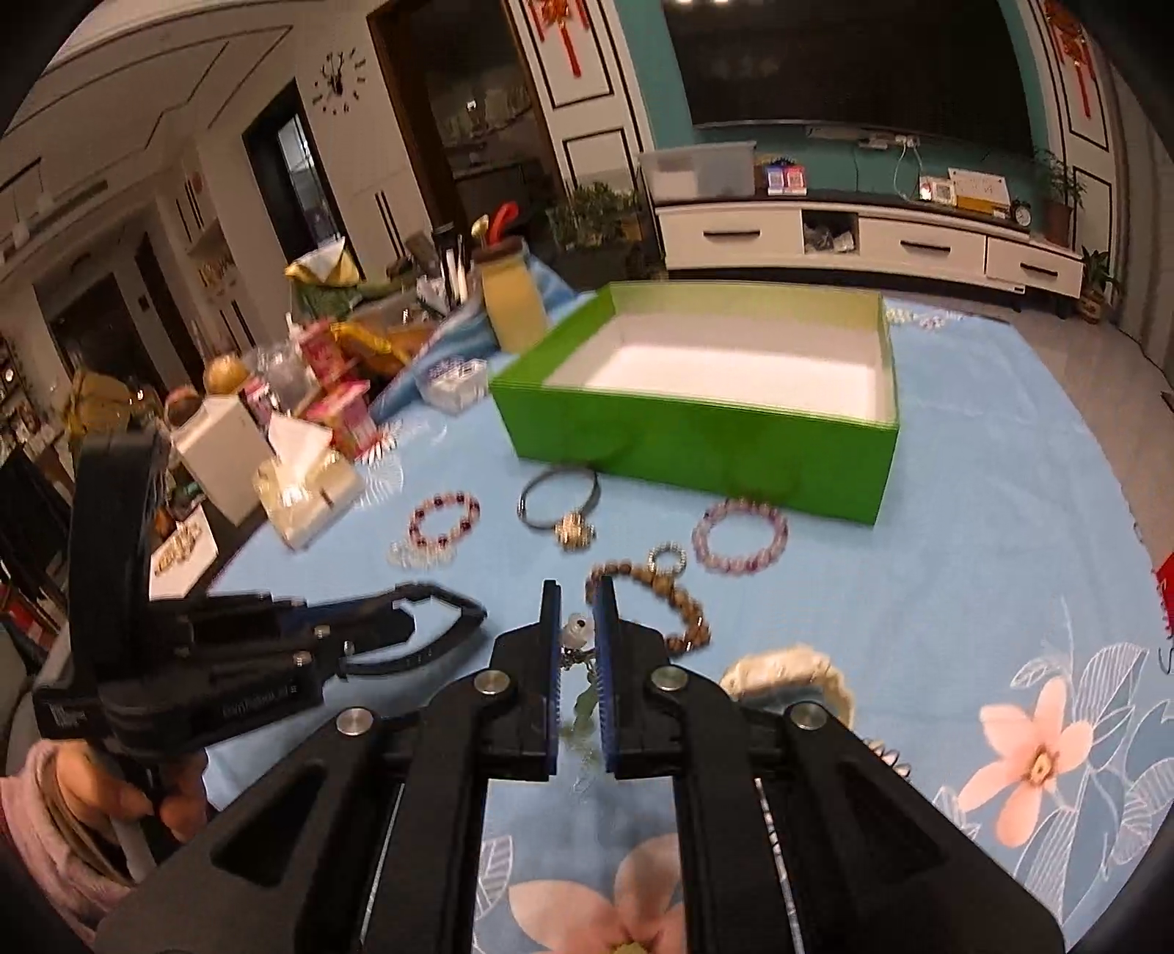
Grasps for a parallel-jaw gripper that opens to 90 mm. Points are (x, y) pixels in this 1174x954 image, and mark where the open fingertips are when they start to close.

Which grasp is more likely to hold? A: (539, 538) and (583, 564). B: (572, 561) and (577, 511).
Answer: B

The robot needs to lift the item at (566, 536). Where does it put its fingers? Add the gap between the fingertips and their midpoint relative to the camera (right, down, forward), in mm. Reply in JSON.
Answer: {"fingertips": [[553, 524], [599, 545]], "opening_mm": 39, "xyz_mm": [-3, 36, 285]}

